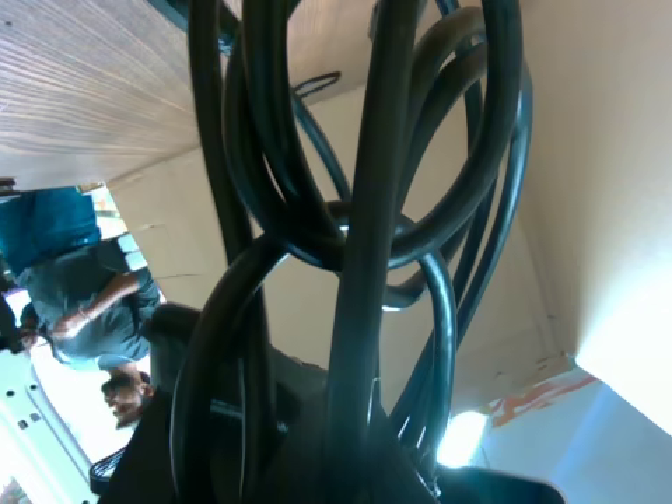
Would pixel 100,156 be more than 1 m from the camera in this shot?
No.
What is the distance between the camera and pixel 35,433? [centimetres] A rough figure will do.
41 cm.
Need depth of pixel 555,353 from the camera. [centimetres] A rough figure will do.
109 cm.
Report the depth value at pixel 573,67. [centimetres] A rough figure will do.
64 cm.
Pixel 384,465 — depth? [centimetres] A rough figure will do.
6 cm.
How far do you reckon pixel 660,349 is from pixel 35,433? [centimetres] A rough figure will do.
86 cm.
